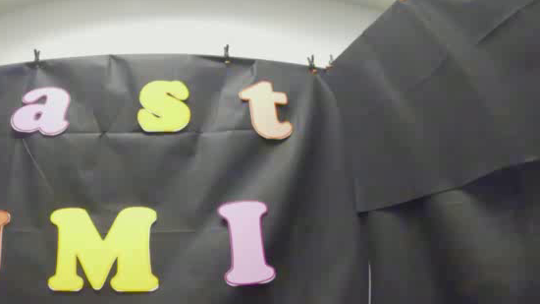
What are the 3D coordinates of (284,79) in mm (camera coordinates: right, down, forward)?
(82, -371, 1397)

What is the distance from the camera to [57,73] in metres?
1.036

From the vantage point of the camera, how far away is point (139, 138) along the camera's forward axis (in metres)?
1.038

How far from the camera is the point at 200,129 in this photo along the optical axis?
3.717ft

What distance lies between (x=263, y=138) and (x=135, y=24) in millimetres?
1240

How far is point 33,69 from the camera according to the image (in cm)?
100.5

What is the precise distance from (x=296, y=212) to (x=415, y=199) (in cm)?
42.3

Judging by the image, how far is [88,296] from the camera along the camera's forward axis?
0.715 meters

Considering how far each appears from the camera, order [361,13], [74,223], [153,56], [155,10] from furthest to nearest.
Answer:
[361,13] > [155,10] > [153,56] > [74,223]

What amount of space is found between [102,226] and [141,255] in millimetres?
166

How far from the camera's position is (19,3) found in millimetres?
1592

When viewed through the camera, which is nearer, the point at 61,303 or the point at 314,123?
the point at 61,303

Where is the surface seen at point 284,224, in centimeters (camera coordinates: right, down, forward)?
(5.3, 26.8, 102.7)

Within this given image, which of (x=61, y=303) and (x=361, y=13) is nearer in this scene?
(x=61, y=303)

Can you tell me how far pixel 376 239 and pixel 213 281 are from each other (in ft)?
1.870

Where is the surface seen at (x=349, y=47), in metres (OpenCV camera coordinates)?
(0.393, -0.543, 1.342)

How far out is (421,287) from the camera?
2.538 feet

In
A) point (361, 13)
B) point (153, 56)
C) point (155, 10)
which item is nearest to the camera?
point (153, 56)

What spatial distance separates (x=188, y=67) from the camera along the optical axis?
1261 millimetres

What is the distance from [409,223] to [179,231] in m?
0.736

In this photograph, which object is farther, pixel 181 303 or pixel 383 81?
pixel 383 81

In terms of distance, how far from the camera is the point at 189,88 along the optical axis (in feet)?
3.983

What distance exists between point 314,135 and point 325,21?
1.508 metres
